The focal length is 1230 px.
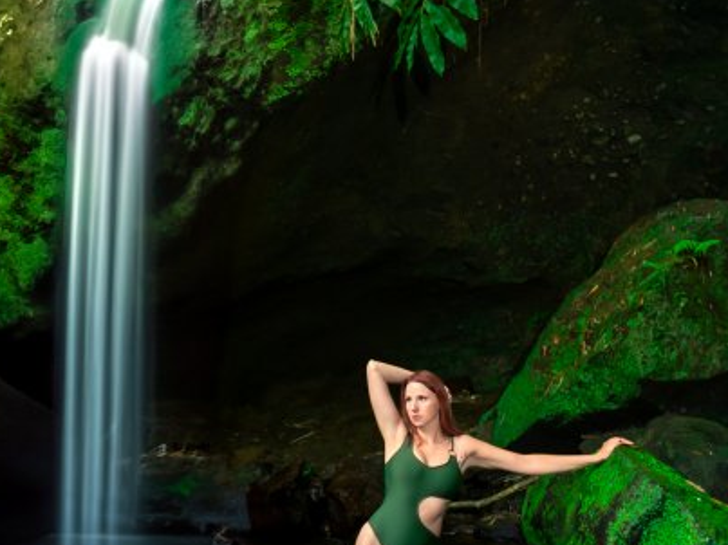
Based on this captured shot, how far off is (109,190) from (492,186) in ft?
11.7

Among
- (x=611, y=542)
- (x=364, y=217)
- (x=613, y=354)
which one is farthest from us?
(x=364, y=217)

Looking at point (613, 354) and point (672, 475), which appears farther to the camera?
point (613, 354)

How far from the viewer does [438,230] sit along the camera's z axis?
36.7 feet

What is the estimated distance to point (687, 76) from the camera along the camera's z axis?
11.1m

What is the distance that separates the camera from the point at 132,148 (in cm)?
943

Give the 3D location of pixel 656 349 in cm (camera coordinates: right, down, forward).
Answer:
(212, 57, 924)

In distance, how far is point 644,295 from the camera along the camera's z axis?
375 inches

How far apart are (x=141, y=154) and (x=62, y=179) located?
2.18ft

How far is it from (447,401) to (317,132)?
13.3 feet

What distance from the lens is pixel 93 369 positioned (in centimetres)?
956

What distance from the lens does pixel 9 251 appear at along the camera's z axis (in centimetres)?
955

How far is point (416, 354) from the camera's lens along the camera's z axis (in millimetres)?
11569

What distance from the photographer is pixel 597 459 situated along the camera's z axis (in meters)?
6.14

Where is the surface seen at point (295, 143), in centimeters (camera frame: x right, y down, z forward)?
(-56, -102, 993)

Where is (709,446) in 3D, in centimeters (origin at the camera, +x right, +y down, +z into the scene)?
(229, 117, 844)

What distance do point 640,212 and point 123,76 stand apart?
4805 millimetres

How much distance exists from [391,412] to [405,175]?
4792mm

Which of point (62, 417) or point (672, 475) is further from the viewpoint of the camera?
point (62, 417)

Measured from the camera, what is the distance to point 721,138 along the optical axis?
36.9 ft

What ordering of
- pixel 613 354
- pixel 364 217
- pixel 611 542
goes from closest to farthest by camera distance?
pixel 611 542 → pixel 613 354 → pixel 364 217

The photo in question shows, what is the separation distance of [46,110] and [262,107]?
67.4 inches
